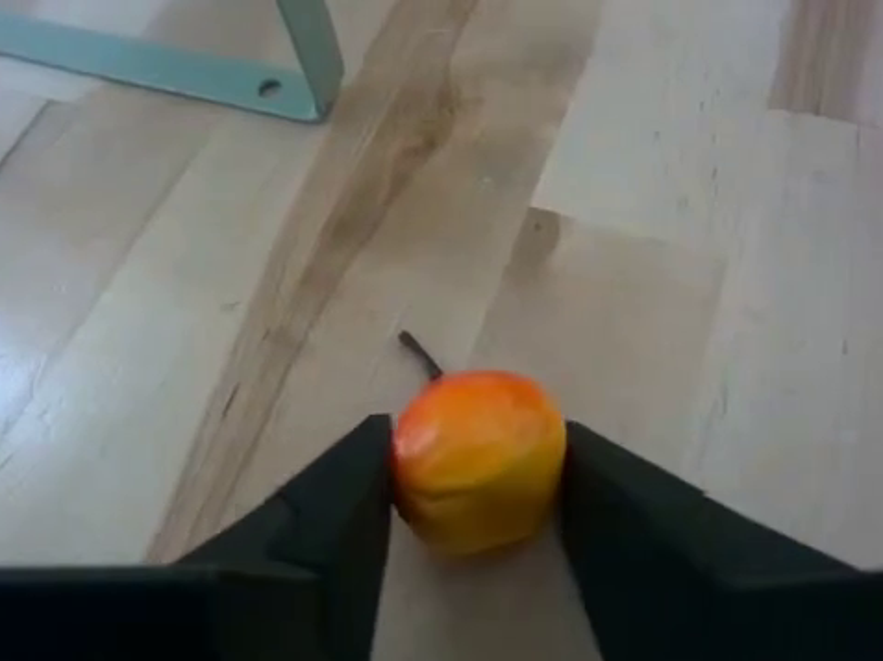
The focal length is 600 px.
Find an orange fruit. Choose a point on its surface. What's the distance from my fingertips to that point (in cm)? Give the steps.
Where the fingertips would meet: at (473, 443), depth: about 11.0 cm
Orange fruit: at (480, 426), depth: about 8.9 cm
Forward = object depth - fingertip depth = 8.9 - 11.0 = -2.1 cm
Right of the fingertips: about -0.1 cm
Down from the fingertips: about -0.6 cm
Straight-line distance = sqrt(forward^2 + right^2 + down^2) = sqrt((-2.1)^2 + (-0.1)^2 + (-0.6)^2) = 2.2 cm
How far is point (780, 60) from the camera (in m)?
0.144
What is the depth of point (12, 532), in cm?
11.8
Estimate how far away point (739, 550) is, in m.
0.061
